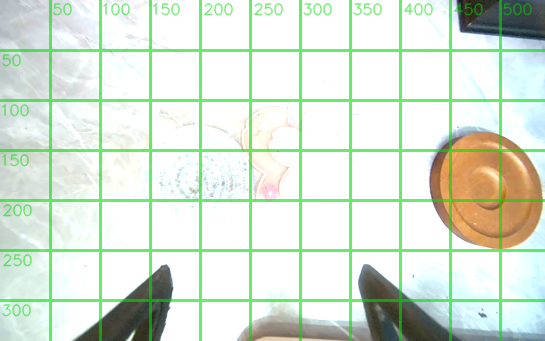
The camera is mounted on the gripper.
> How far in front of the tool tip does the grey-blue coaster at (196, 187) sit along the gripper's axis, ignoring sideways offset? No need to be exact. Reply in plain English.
Around 4 in forward.
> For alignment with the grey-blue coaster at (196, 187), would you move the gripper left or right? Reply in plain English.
Left.
